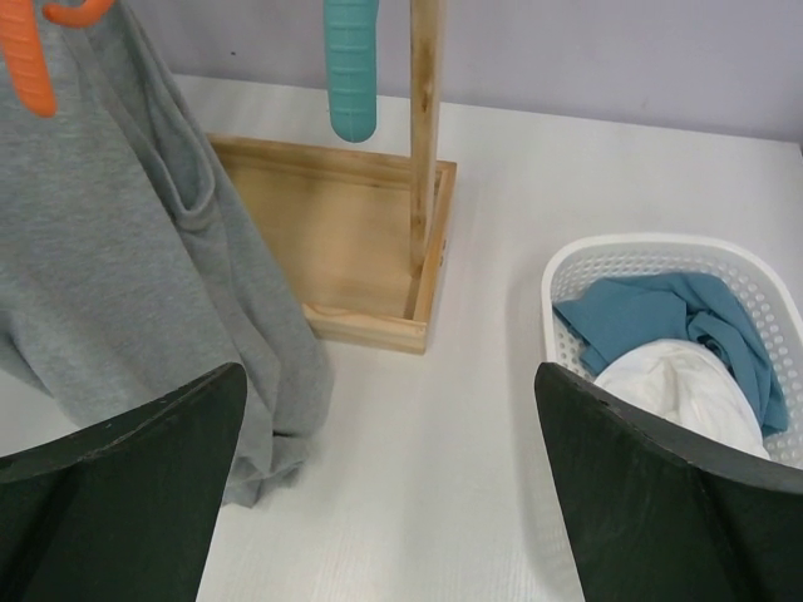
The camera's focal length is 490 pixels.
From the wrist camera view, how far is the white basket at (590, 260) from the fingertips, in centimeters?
42.5 cm.

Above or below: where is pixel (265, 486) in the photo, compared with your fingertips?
Below.

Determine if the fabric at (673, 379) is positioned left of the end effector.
No.

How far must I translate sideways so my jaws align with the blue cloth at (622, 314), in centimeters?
24.0 cm to the right.

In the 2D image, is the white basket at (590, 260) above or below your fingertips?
Above.

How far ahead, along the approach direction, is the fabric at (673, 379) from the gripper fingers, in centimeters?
16.8 cm.

